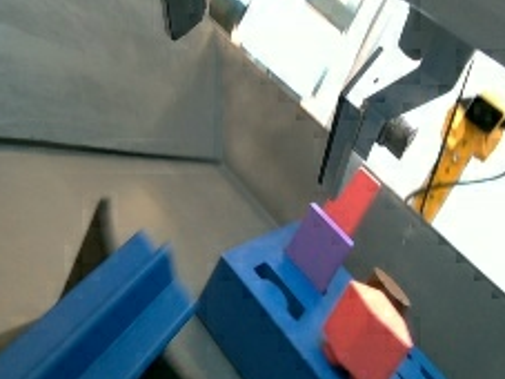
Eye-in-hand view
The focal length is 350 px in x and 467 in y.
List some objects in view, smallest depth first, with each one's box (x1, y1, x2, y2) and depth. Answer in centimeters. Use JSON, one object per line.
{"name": "purple block", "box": [285, 203, 354, 292], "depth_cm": 36.8}
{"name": "red block", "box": [323, 167, 380, 236], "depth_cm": 41.4}

